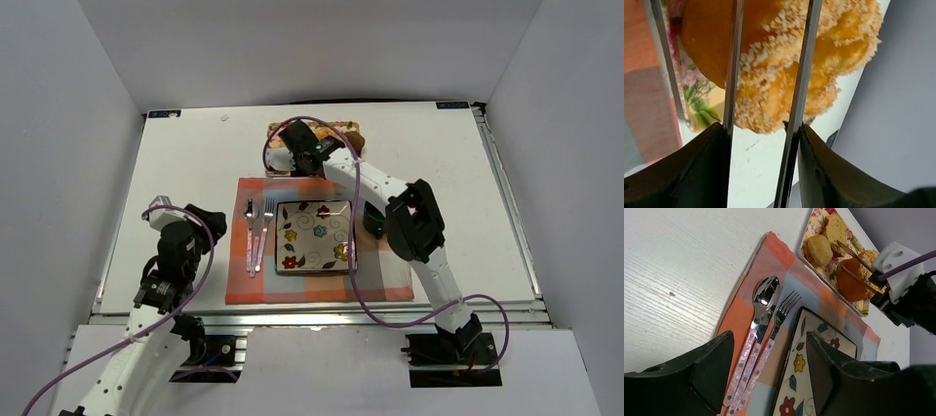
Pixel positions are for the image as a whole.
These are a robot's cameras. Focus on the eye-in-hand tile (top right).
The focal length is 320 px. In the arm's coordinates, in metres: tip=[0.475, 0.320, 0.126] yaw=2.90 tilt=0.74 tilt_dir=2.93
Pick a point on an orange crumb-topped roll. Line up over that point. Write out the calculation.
Orange crumb-topped roll: at (781, 30)
Spot straight below the gripper: (662, 32)
Offset right in the picture ≈ 0.040 m
Offset up in the picture ≈ 0.019 m
Picture right, in the arm's axes = (cos(yaw), sin(yaw)) = (cos(2.90), sin(2.90)) = (-0.971, 0.239)
Picture up, in the arm's axes = (-sin(yaw), cos(yaw)) = (-0.239, -0.971)
Move = offset right × picture right + offset up × picture up = 0.040 × (-0.971, 0.239) + 0.019 × (-0.239, -0.971) = (-0.043, -0.009) m
New position = tip + move = (0.475, 0.320) + (-0.043, -0.009) = (0.432, 0.311) m
Distance to move = √((-0.043)² + (-0.009)²) = 0.044 m
Lined up to begin with (within 0.02 m)? 0.044 ≥ 0.02, so no
